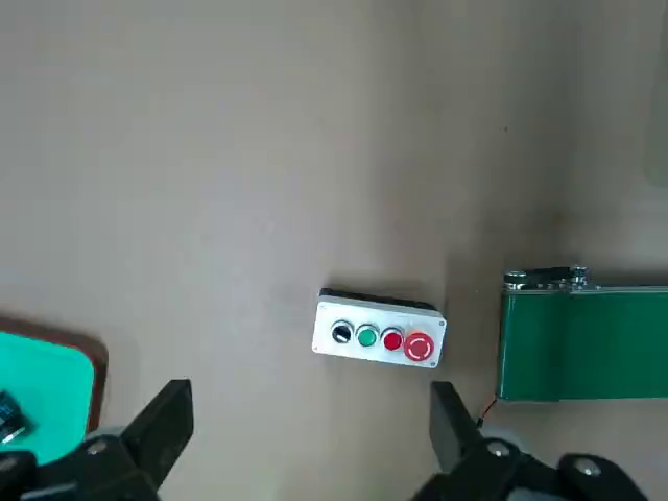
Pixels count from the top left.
Query: How far apart, point to point, are the spot at (391, 113) and the control box located at (378, 332) (millimeters)? Answer in JSON.
Result: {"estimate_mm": 293}
Query: distance from the spot at (17, 215) to the spot at (262, 190) (millimeters)? Answer in JSON.
Result: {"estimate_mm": 350}
Query: At what distance from the camera does the control box located at (378, 332) appear (millimeters)? Answer in JSON.
Result: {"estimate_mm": 528}
Query: What's the distance between the spot at (355, 225) and the spot at (254, 307) (millimeters)? Answer in JSON.
Result: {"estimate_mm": 190}
Query: Say the depth of the spot at (262, 190). Answer in millimeters. Answer in JSON.
Result: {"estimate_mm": 563}
